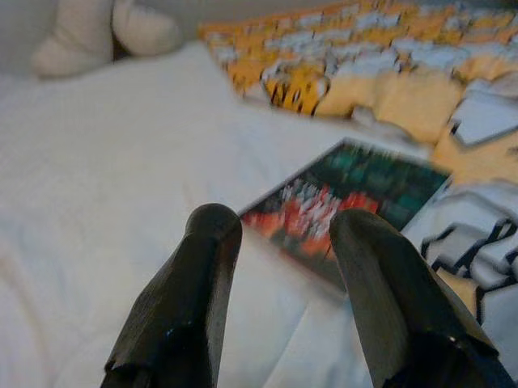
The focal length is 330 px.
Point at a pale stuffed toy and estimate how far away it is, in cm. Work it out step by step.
Position in the image: (78, 48)
Edges: (47, 38), (181, 38)
Size in the image = 181 - 47 = 134 px
Physical size: about 39.7 cm
Distance from the camera = focal length * physical size / size in the image = 330 * 39.7 / 134 = 97.8 cm
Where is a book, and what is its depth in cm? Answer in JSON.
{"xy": [378, 181], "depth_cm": 36.4}
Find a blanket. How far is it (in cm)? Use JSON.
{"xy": [435, 99], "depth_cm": 47.1}
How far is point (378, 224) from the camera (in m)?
0.09
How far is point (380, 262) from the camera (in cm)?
7.1
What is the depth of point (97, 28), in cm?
98.3
